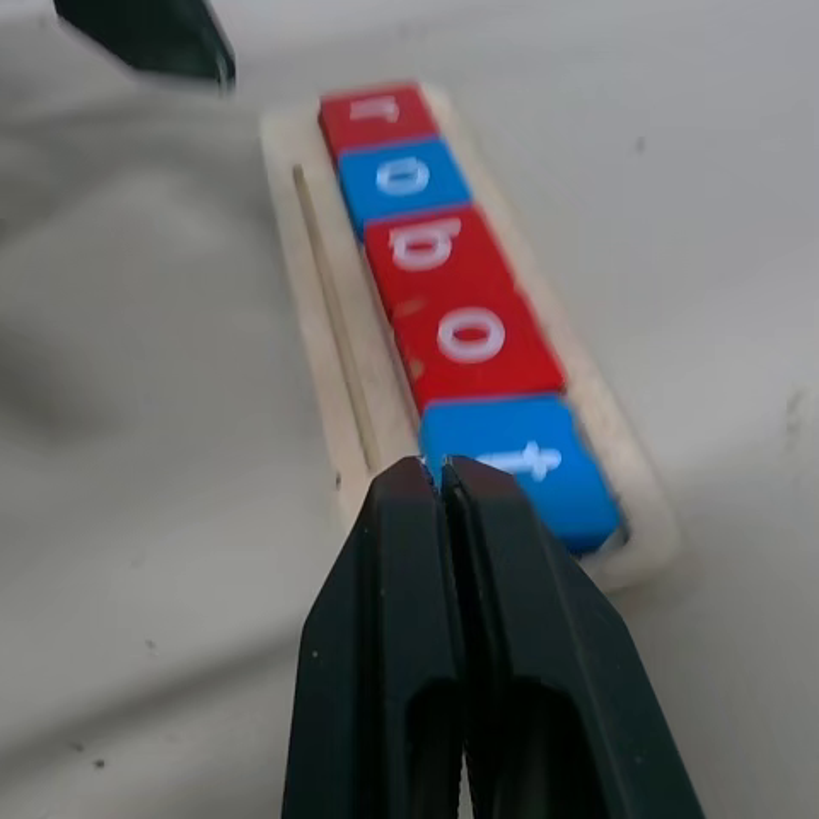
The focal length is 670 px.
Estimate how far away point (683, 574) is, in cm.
12.7
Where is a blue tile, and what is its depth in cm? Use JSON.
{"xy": [526, 435], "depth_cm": 13.4}
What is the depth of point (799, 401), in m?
0.15
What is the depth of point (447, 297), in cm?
16.0
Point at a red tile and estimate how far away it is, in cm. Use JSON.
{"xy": [364, 118], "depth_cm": 20.7}
